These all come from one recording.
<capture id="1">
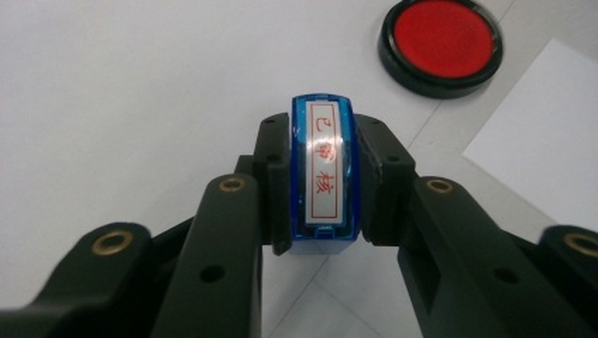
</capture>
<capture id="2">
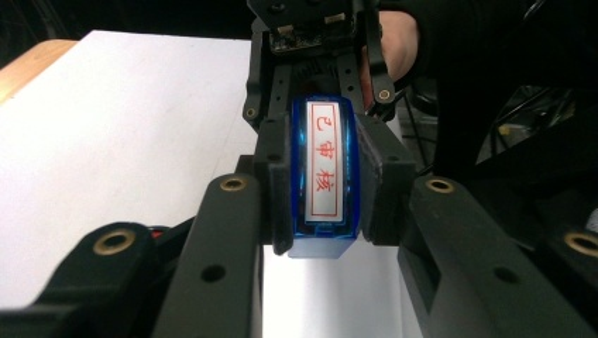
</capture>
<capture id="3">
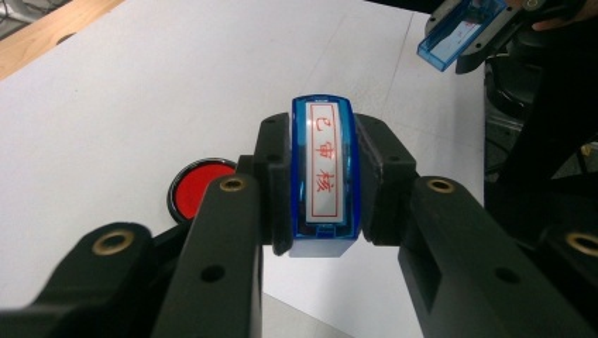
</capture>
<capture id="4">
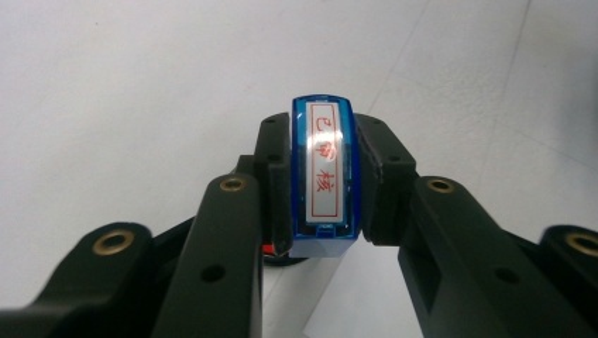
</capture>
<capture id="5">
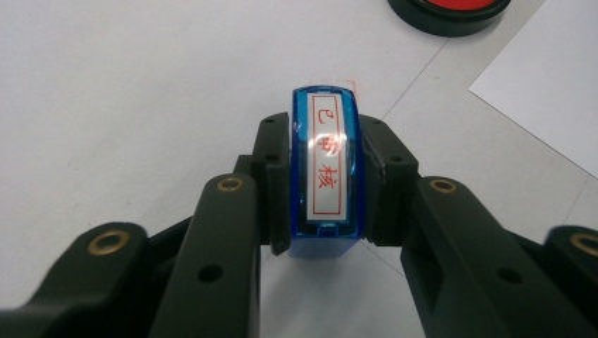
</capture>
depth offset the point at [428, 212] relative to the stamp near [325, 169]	-20 millimeters
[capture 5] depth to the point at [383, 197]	85 millimeters
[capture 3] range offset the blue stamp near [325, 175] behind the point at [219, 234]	33 millimeters
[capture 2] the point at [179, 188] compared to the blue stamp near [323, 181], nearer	the blue stamp near [323, 181]
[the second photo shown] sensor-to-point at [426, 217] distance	71 millimeters
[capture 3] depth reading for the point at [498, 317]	46 millimeters
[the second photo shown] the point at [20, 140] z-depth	344 millimeters
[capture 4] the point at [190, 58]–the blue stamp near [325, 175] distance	188 millimeters
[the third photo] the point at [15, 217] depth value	238 millimeters
